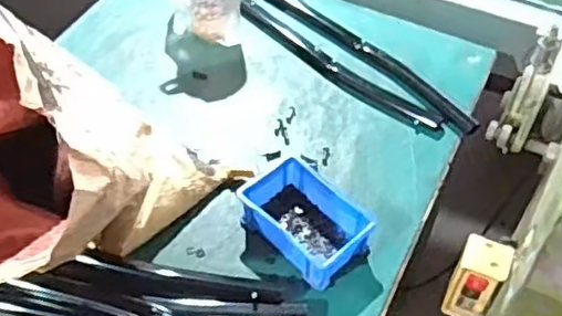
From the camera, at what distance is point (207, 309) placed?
2.470 feet

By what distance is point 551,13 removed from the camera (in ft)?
3.60

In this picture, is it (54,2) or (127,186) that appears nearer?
(127,186)

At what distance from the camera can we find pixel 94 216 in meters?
0.58

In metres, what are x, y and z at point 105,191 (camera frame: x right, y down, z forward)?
(-0.145, 0.028, 0.578)

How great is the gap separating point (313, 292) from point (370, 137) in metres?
0.25

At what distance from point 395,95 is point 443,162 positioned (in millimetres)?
133

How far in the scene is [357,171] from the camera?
0.91 meters

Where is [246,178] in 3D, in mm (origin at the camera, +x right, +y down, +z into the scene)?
(-44, 26, 880)

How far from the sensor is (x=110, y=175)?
577mm

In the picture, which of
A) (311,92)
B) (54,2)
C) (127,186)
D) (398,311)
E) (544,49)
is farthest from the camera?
(54,2)

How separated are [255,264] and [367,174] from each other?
0.661 feet

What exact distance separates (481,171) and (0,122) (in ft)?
4.49

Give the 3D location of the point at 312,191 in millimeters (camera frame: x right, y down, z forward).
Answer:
(39, 42, 857)

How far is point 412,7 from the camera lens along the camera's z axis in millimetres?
1149

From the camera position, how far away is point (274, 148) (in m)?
0.94

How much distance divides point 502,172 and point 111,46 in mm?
1114

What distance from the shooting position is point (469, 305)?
0.80 metres

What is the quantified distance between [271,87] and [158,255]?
0.33 meters

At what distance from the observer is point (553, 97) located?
77.3 centimetres

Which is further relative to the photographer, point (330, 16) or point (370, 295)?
point (330, 16)

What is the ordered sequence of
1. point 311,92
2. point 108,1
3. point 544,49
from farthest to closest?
point 108,1, point 311,92, point 544,49

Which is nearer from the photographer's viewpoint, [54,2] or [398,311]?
[398,311]
